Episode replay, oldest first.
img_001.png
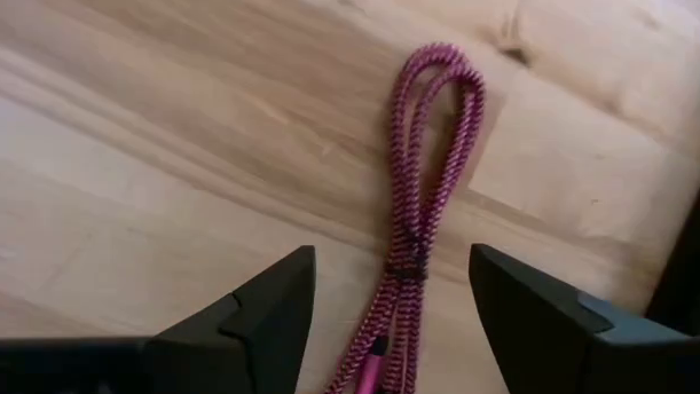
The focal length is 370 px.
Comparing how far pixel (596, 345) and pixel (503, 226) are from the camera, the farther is pixel (503, 226).
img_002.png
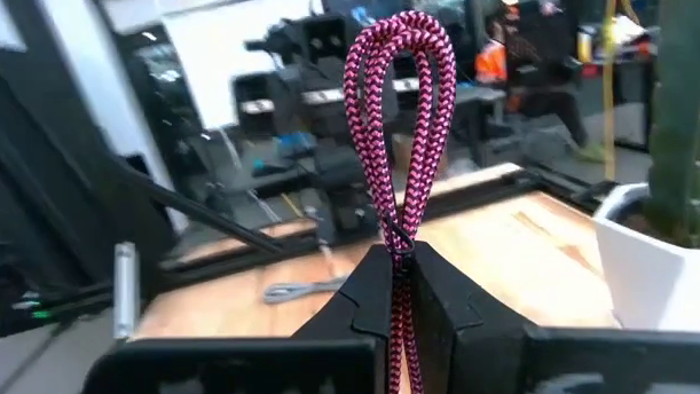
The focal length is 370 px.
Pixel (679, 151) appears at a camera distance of 0.261 m.
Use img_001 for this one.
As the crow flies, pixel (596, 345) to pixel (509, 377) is 0.033 m.
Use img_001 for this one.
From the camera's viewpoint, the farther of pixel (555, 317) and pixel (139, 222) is pixel (139, 222).
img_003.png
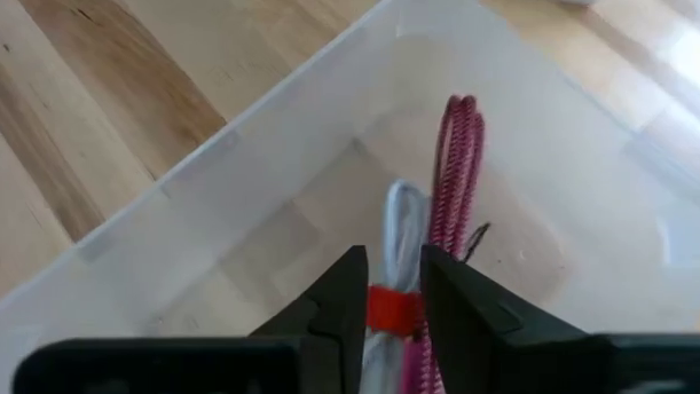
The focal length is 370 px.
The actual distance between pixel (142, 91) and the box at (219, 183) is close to 0.069 m.
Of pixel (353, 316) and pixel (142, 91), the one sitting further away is pixel (142, 91).
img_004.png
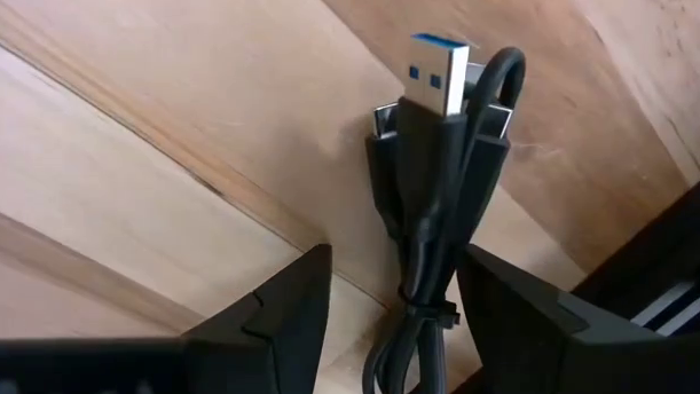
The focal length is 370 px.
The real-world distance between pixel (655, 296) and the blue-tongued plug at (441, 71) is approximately 0.112 m.
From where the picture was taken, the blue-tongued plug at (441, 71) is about 0.069 m away.
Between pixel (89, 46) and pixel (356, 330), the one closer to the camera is pixel (89, 46).
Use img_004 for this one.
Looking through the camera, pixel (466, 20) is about 0.087 m away.
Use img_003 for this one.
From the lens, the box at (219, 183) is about 0.180 m away.
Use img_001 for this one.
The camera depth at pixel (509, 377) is 0.083 m.
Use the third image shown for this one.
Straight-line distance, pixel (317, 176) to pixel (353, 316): 0.115 m.
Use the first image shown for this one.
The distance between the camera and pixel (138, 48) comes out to 0.114 m.
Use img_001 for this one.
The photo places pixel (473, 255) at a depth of 0.103 m.
